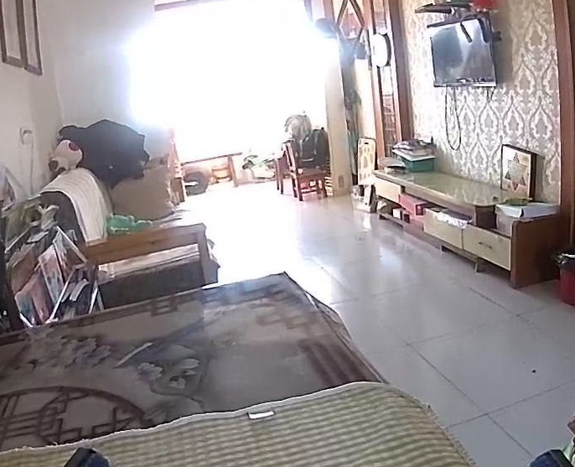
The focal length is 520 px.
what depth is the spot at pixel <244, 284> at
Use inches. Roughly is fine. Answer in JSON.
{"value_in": 35}
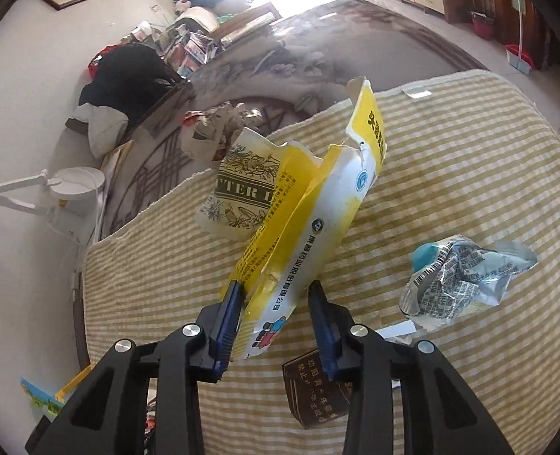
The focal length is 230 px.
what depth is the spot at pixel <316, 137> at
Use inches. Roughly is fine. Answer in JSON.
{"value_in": 8}
